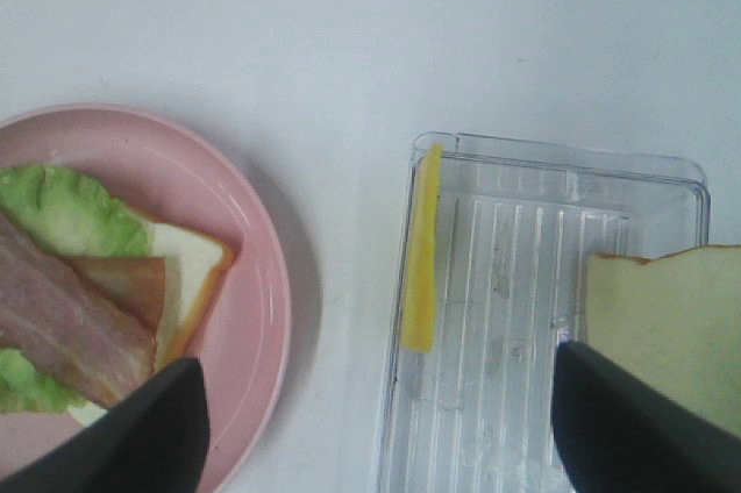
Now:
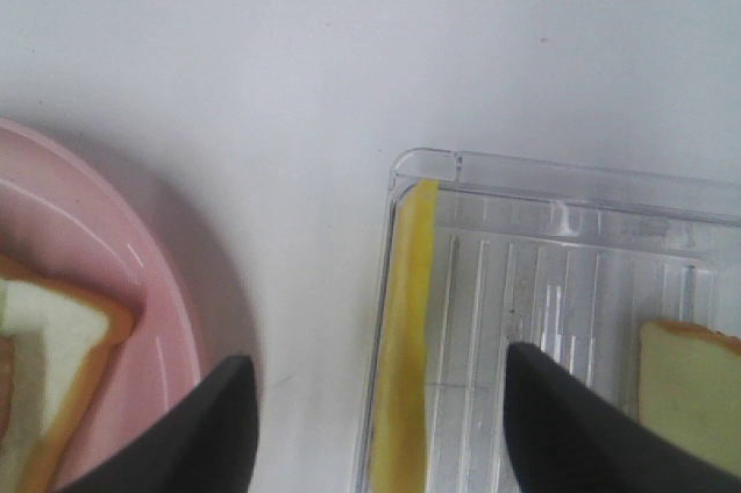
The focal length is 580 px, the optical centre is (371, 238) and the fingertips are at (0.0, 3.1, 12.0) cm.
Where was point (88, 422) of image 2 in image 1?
[205, 322]
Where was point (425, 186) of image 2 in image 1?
[434, 149]
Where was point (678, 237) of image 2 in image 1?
[616, 194]
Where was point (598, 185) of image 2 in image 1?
[559, 154]
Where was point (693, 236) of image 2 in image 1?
[627, 193]
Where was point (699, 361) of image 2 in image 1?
[626, 277]
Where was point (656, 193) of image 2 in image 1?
[601, 160]
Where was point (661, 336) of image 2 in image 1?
[600, 262]
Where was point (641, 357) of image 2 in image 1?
[587, 278]
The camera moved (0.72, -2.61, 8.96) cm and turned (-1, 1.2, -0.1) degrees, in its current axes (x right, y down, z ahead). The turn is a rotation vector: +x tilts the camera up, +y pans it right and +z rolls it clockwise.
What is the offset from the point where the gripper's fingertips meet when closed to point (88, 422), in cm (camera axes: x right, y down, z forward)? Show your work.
Match in image 1: (205, 322)
Lens distortion: small
With the camera's turn undone = (205, 322) rotated by (1, -1.2, 0.1) degrees = (192, 312)
Parallax in y = 312 - 422 = -110 px
Pixels from centre = 312 - 238 = 74 px
Depth = (focal length * move down - pixels from centre * move ahead) / parallax = (580 * (-2.61) - 74 * 8.96) / (-110) = (-1513.8 - 663.04) / (-110) = -2176.84 / (-110) = 19.8 cm
Right of the camera = (x - centre x) * depth / focal length = (88 - 371) * 19.8 / 580 = -9.7 cm
Down from the camera = (y - centre y) * depth / focal length = (422 - 238) * 19.8 / 580 = 6.3 cm
Offset = (right, down, depth) - fingertips = (-9.7, 6.3, 19.8) - (0.0, 3.1, 12.0) = (-9.7, 3.2, 7.8) cm
Between the fingers? no
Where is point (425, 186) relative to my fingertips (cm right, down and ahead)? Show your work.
Match in image 1: (434, 149)
Lens distortion: small
With the camera's turn undone = (434, 149) rotated by (1, -1.2, 0.1) degrees = (422, 139)
Parallax in y = 139 - 186 = -47 px
Pixels from centre = 139 - 238 = -99 px
Depth = (focal length * move down - pixels from centre * move ahead) / parallax = (580 * (-2.61) - (-99) * 8.96) / (-47) = (-1513.8 - (-887.04)) / (-47) = -626.76 / (-47) = 13.3 cm
Right of the camera = (x - centre x) * depth / focal length = (425 - 371) * 13.3 / 580 = 1.2 cm
Down from the camera = (y - centre y) * depth / focal length = (186 - 238) * 13.3 / 580 = -1.2 cm
Offset = (right, down, depth) - fingertips = (1.2, -1.2, 13.3) - (0.0, 3.1, 12.0) = (1.2, -4.3, 1.3) cm
Between the fingers? no
